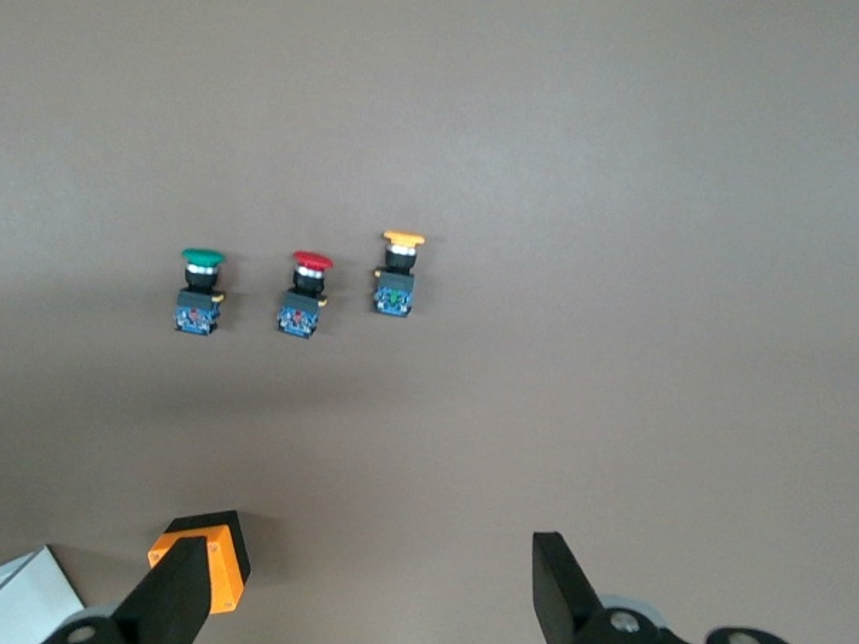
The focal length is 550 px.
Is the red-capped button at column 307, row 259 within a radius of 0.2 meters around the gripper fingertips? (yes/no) no
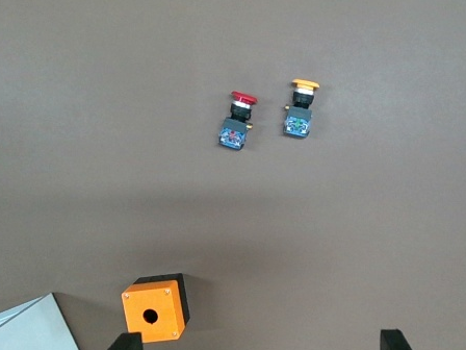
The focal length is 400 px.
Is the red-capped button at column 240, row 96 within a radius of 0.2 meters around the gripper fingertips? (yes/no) no
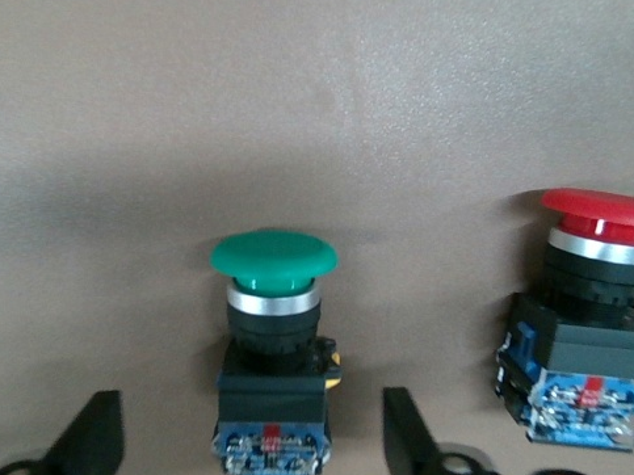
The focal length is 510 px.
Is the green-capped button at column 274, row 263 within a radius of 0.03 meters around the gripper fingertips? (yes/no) no
